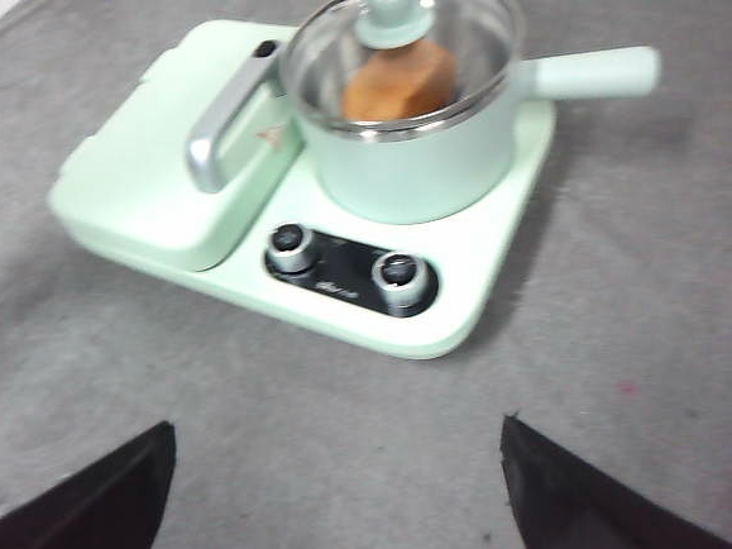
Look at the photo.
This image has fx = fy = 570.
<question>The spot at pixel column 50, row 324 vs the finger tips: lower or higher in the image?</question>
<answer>higher</answer>
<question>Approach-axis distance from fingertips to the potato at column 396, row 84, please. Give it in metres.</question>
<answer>~0.290 metres</answer>
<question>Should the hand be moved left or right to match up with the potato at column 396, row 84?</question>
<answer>right</answer>
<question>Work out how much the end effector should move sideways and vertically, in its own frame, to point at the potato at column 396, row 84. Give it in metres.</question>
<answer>0.037 metres right, 0.070 metres up</answer>
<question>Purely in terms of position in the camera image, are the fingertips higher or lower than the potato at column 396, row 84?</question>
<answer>lower</answer>
